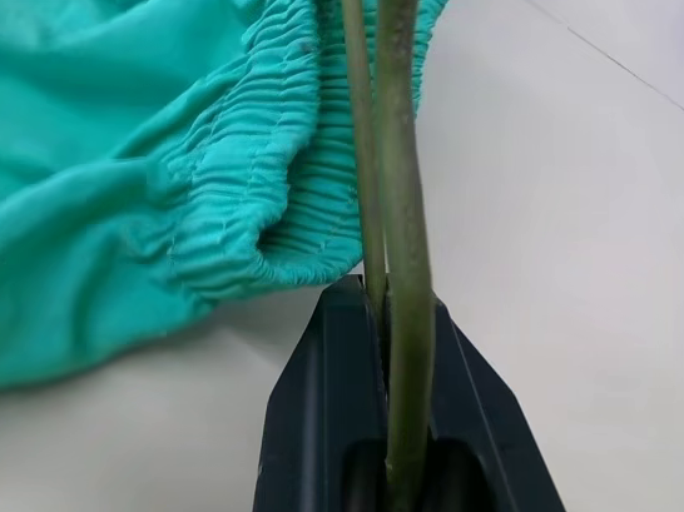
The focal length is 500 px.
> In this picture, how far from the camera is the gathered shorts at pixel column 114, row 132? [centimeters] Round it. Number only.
11
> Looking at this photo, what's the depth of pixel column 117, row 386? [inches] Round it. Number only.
4
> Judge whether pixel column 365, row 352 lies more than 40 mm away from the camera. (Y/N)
Y
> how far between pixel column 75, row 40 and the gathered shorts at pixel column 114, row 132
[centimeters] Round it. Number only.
2
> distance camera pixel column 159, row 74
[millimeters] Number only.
111
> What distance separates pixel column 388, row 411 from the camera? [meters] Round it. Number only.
0.06
